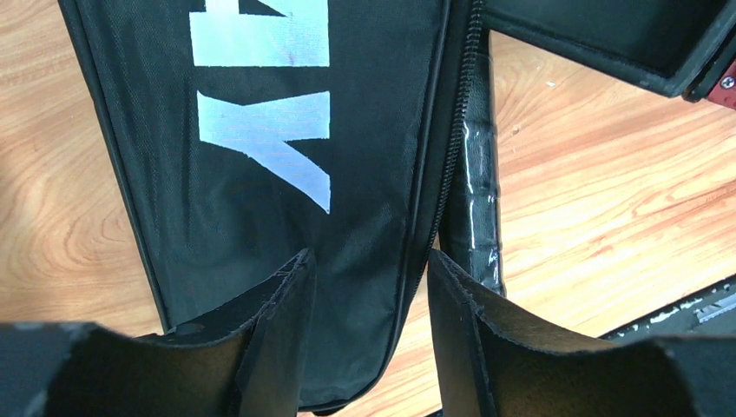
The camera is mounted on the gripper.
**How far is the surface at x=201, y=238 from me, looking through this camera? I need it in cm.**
approx. 15.8 cm

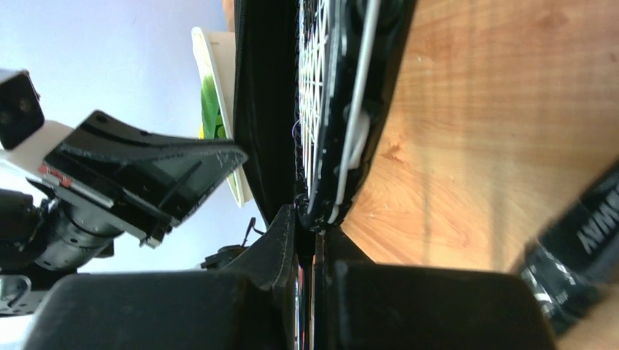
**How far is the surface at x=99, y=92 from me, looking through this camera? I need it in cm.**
approx. 68.7 cm

